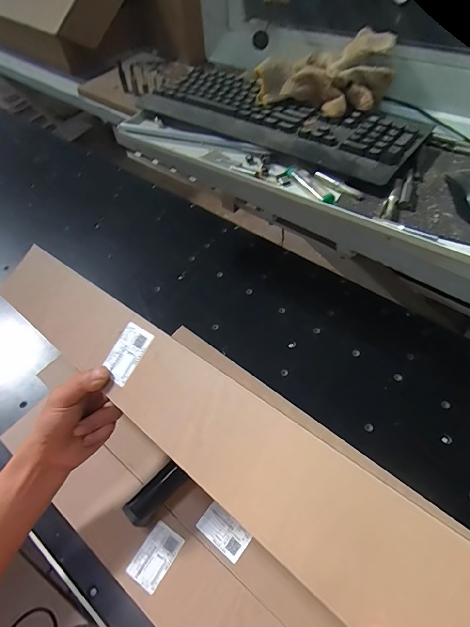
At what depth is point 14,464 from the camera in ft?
1.238

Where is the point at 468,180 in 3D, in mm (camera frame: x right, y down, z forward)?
(268, -152, 418)

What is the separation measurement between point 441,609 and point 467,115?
56.0 centimetres

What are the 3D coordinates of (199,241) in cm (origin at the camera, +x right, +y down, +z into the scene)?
(-7.0, -14.2, 71.9)

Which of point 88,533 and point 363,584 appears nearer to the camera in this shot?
point 363,584

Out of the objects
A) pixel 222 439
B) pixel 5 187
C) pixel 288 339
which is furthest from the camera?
pixel 5 187

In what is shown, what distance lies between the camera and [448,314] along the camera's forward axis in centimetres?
138.8

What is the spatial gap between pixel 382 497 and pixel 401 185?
36.0 cm

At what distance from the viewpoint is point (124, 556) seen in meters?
0.421

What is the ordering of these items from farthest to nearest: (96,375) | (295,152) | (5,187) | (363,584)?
1. (5,187)
2. (295,152)
3. (96,375)
4. (363,584)

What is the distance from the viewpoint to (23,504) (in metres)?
0.370

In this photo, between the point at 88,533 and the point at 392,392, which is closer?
the point at 88,533

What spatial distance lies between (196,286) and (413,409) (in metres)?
0.403

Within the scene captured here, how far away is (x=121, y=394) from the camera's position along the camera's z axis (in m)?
0.358

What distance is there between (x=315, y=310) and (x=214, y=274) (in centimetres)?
19.9

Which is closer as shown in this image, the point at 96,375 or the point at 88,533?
the point at 96,375

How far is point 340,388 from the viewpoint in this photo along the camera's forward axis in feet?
1.799

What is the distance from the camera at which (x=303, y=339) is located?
59.6cm

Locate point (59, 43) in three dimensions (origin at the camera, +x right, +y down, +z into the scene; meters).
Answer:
(-0.360, -0.555, 0.749)

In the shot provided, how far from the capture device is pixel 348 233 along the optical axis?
0.970 m

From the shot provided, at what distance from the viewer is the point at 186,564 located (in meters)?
0.411

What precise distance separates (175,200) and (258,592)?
708 mm

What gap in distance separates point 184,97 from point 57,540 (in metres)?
0.647
